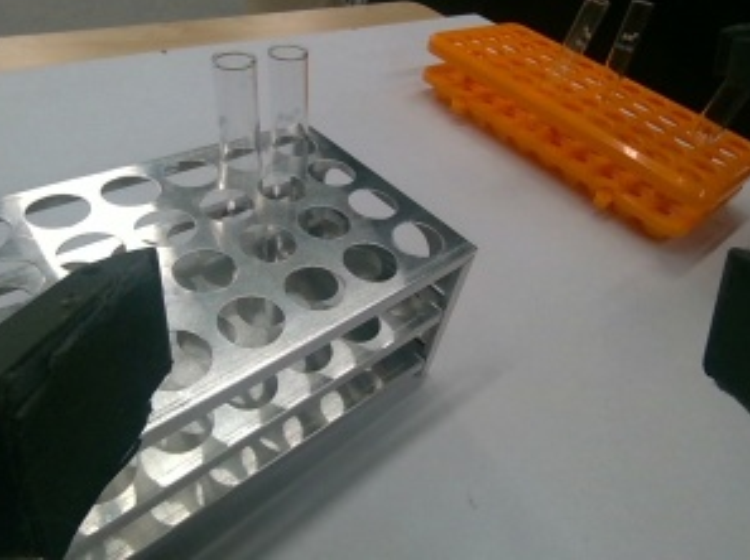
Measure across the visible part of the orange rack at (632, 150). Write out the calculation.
Actual span ≈ 23.8 cm
Opposite edges: (429, 46), (724, 201)
Span in pixels = sqrt((724 - 429)^2 + (201 - 46)^2) = 333 px
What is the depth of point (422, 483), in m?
0.207
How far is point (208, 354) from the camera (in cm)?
14.5
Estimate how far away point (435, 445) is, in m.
0.220
